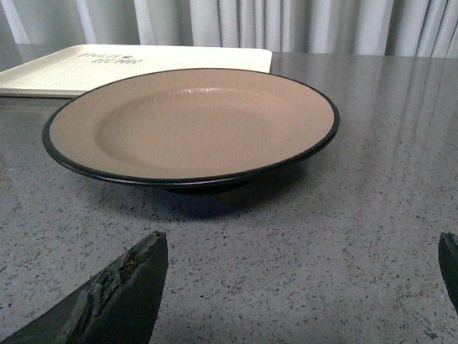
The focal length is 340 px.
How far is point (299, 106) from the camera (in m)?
0.299
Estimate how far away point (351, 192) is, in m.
0.255
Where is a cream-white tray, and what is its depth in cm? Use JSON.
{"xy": [75, 70], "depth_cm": 54.4}
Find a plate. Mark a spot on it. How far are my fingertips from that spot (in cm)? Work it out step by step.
Where the fingertips would meet: at (294, 241), depth ≈ 10.0 cm
Plate: at (185, 128), depth ≈ 30.2 cm
Forward = object depth − fingertip depth = 30.2 − 10.0 = 20.2 cm
Right of the fingertips ≈ -8.3 cm
Down from the fingertips ≈ -5.7 cm
Distance = √(forward² + right² + down²) = √(20.2² + (-8.3)² + (-5.7)²) = 22.6 cm
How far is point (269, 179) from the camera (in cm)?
26.7
